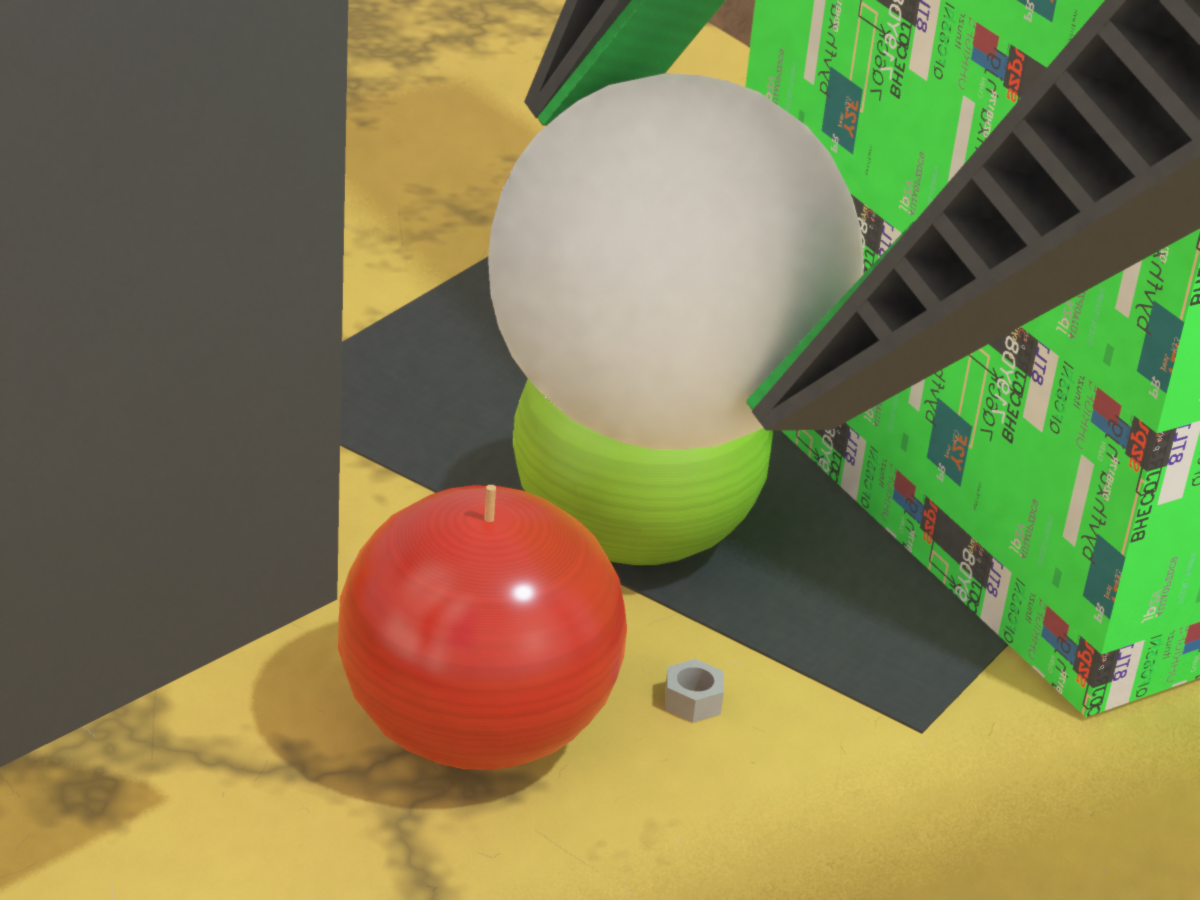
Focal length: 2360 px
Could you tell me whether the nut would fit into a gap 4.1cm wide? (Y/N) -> Y.
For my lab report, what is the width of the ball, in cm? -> 4.8cm.
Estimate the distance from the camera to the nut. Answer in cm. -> 67.9cm.
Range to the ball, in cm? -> 31.8cm.
